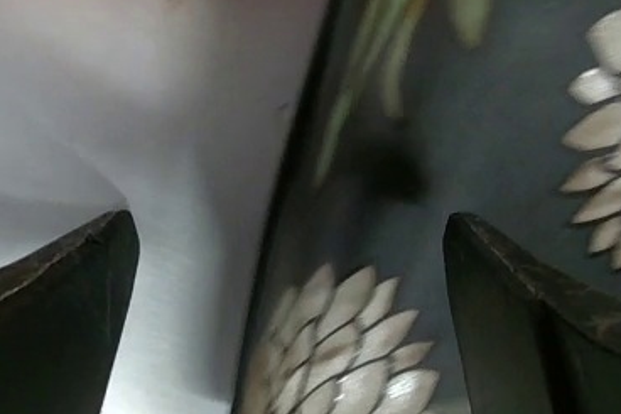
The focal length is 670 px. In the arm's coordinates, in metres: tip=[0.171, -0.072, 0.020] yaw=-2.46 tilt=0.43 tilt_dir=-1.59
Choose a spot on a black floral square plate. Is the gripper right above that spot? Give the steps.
Black floral square plate: pixel (589, 46)
Spot straight below the gripper: (285, 224)
Error right in the picture ~ 0.068 m
Error up in the picture ~ 0.036 m
Picture right, in the arm's axes = (cos(yaw), sin(yaw)) = (cos(-2.46), sin(-2.46)) = (-0.777, -0.630)
Picture up, in the arm's axes = (-sin(yaw), cos(yaw)) = (0.630, -0.777)
Move = error right * picture right + error up * picture up = 0.068 * (-0.777, -0.630) + 0.036 * (0.630, -0.777) = (-0.030, -0.071) m
New position = tip + move = (0.171, -0.072) + (-0.030, -0.071) = (0.141, -0.143) m
Length of the move = sqrt((-0.030)**2 + (-0.071)**2) = 0.077 m
Lined up (within 0.02 m)? 0.077 >= 0.02, so no
